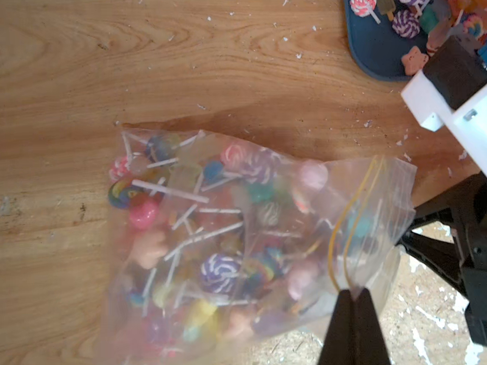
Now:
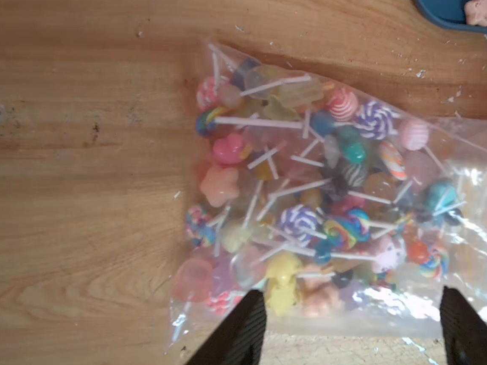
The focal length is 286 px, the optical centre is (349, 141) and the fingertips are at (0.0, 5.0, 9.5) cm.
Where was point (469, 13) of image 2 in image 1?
[405, 65]
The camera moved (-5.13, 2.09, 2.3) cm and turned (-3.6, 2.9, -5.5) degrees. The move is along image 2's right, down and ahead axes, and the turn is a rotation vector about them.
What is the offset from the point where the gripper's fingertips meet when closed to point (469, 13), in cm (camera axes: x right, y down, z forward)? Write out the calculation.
Match in image 1: (405, 65)
Lens distortion: small
Without the rotation = (405, 65) rotated by (3.6, -2.9, 5.5) degrees = (399, 51)
Shift in x = 399 - 469 = -70 px
Pixels from centre = 399 - 349 = 50 px
Depth = (focal length * move right - pixels from centre * move ahead) / shift = (286 * (-5.13) - 50 * 2.3) / (-70) = (-1467.18 - 115) / (-70) = -1582.18 / (-70) = 22.6 cm
Right of the camera: about 9.4 cm
Down from the camera: about -9.5 cm
Offset = (right, down, depth) - fingertips = (9.4, -9.5, 22.6) - (0.0, 5.0, 9.5) = (9.4, -14.5, 13.1) cm
If I closed now, would that point be between the fingertips? no
